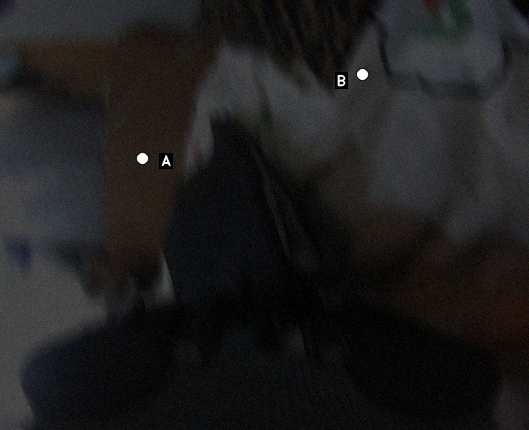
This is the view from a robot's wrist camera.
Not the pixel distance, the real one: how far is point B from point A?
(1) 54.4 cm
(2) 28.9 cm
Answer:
1
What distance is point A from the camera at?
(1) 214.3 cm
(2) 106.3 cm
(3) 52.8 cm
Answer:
3
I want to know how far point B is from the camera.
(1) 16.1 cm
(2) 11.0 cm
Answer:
2
